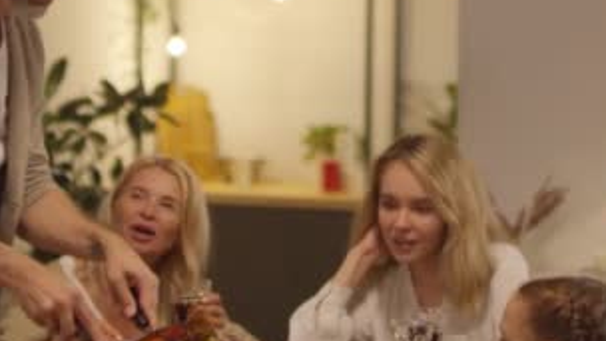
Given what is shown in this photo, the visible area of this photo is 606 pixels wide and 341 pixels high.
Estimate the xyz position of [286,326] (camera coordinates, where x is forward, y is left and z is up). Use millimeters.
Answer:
(6833, 63, -573)

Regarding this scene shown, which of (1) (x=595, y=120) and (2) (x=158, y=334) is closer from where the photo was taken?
(2) (x=158, y=334)

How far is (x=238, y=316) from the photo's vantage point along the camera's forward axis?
6870mm

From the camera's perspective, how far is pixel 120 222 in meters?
3.94

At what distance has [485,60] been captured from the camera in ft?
17.1

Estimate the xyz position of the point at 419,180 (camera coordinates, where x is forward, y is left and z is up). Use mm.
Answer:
(3954, -249, -21)

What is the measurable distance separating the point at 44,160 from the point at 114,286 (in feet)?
1.43

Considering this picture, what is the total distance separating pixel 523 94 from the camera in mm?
5183

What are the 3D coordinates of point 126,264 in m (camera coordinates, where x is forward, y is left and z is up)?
(2.74, 0.26, -0.14)

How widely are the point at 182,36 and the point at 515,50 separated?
2.60m

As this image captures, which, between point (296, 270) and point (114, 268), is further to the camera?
point (296, 270)

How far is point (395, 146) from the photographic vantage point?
4.04 m

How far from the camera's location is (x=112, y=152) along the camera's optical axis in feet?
23.5

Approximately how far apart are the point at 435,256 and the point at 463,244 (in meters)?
0.08

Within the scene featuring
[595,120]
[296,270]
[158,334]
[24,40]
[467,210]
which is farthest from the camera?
[296,270]

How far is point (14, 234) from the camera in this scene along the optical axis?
300cm

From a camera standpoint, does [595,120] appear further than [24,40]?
Yes

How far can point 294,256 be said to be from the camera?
682 cm

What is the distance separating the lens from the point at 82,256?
297 cm

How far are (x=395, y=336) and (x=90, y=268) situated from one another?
105cm

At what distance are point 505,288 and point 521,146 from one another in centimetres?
137

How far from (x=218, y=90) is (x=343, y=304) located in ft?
11.7

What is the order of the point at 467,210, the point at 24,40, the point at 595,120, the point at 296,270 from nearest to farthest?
the point at 24,40 < the point at 467,210 < the point at 595,120 < the point at 296,270
